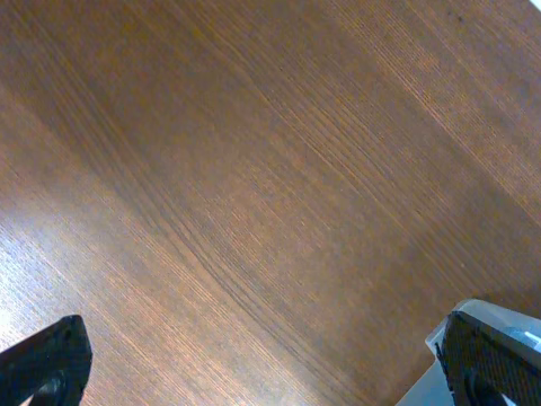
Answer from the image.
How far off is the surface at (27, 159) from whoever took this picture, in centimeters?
Roughly 36.8 centimeters from the viewpoint.

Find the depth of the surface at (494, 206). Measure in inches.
I'd say 14.4 inches.

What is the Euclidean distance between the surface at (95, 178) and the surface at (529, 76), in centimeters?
Around 44.9 centimeters, point to point.

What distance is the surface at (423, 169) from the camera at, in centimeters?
Looks like 36.6 centimeters.

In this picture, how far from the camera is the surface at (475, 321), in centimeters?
Approximately 8.5 centimeters.

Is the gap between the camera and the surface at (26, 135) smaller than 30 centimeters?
No.

